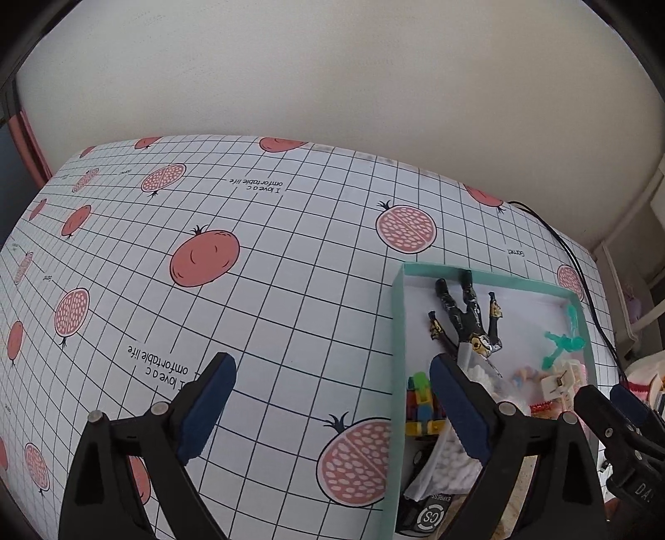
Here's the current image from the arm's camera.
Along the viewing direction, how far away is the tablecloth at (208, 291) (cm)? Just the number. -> 19.8
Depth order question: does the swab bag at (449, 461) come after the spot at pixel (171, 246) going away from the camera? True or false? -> False.
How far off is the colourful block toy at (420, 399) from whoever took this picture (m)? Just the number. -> 0.135
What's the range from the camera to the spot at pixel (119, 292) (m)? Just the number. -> 0.189
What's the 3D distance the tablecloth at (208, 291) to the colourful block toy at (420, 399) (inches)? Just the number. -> 7.1
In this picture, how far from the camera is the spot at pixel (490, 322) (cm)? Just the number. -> 16.7
